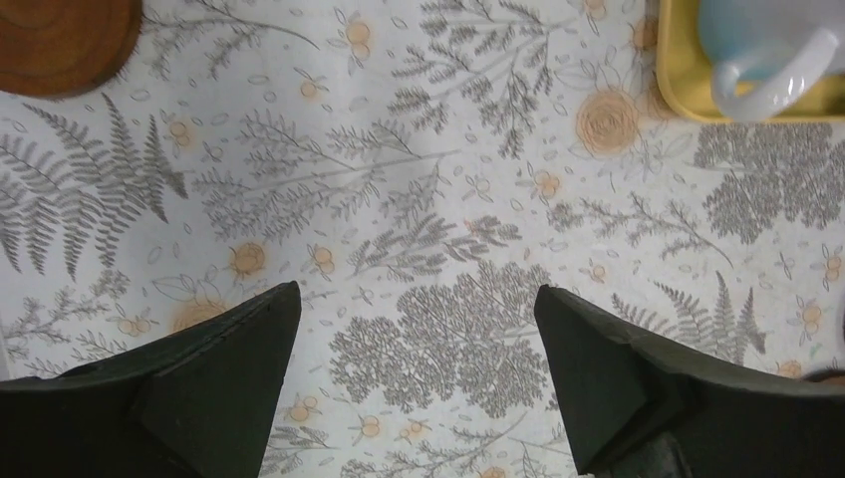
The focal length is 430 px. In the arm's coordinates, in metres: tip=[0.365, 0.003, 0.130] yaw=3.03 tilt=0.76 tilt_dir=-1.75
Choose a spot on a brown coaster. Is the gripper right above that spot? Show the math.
Brown coaster: at (69, 39)
Where the gripper would land: (409, 251)
Error right in the picture: about -0.183 m
Error up in the picture: about 0.117 m
Picture right, in the arm's axes = (cos(yaw), sin(yaw)) = (cos(3.03), sin(3.03)) = (-0.994, 0.111)
Picture up, in the arm's axes = (-sin(yaw), cos(yaw)) = (-0.111, -0.994)
Move = error right * picture right + error up * picture up = -0.183 * (-0.994, 0.111) + 0.117 * (-0.111, -0.994) = (0.169, -0.137) m
Target = tip + move = (0.365, 0.003) + (0.169, -0.137) = (0.534, -0.134) m
Length of the move = sqrt(0.169^2 + (-0.137)^2) = 0.218 m
Lined up (within 0.02 m)? 0.218 >= 0.02, so no
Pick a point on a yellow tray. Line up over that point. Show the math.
Yellow tray: at (685, 70)
Where the gripper would land: (409, 251)
Error right in the picture: about 0.166 m
Error up in the picture: about 0.111 m
Picture right, in the arm's axes = (cos(yaw), sin(yaw)) = (cos(3.03), sin(3.03)) = (-0.994, 0.111)
Picture up, in the arm's axes = (-sin(yaw), cos(yaw)) = (-0.111, -0.994)
Move = error right * picture right + error up * picture up = 0.166 * (-0.994, 0.111) + 0.111 * (-0.111, -0.994) = (-0.177, -0.092) m
Target = tip + move = (0.365, 0.003) + (-0.177, -0.092) = (0.188, -0.089) m
Length of the move = sqrt((-0.177)^2 + (-0.092)^2) = 0.199 m
Already lined up (within 0.02 m)? 0.199 >= 0.02, so no
